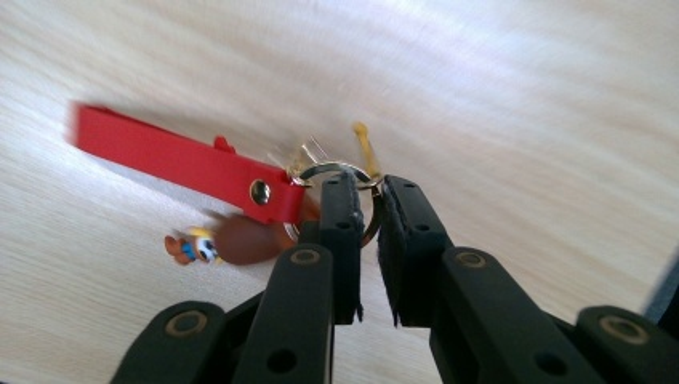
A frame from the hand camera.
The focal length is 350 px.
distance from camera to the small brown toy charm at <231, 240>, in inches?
Around 6.1 inches.
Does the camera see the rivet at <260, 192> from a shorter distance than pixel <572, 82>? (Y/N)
Y.
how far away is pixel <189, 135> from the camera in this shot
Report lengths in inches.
Around 6.0 inches.
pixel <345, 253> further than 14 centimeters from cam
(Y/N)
N.
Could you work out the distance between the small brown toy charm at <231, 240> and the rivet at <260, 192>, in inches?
Around 1.9 inches.
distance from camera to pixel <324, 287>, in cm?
Around 6.6 centimeters.
